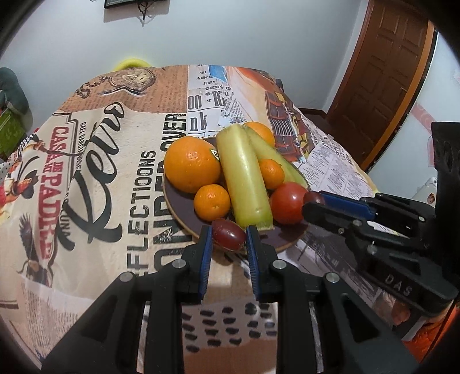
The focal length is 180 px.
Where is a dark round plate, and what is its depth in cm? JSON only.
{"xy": [283, 236], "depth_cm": 17.8}
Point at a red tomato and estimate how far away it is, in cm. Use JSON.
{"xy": [286, 200], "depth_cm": 17.7}
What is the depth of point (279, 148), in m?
0.307
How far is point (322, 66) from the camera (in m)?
1.360
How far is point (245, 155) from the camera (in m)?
0.169
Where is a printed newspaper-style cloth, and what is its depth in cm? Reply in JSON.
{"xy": [85, 215], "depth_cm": 15.4}
